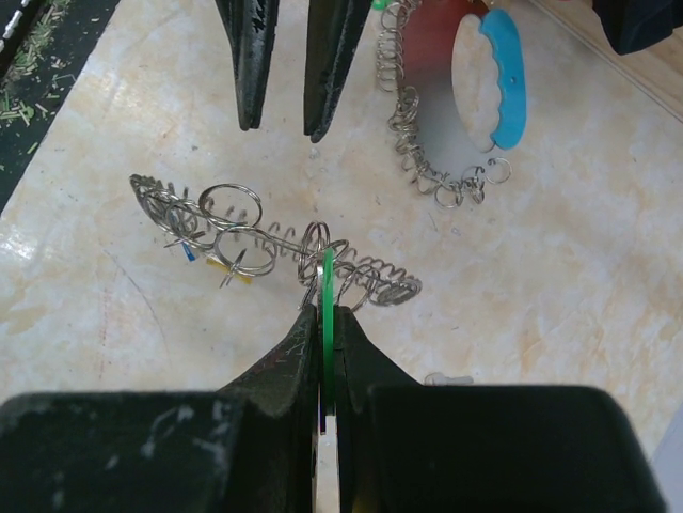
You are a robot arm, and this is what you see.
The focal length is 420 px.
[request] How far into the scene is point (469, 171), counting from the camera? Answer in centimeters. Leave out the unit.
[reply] 37.1
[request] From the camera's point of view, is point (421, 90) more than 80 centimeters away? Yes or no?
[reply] No.
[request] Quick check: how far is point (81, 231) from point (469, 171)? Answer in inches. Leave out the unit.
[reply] 12.3
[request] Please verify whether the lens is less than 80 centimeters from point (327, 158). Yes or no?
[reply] Yes.
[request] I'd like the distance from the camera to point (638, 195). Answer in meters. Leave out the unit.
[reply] 0.434
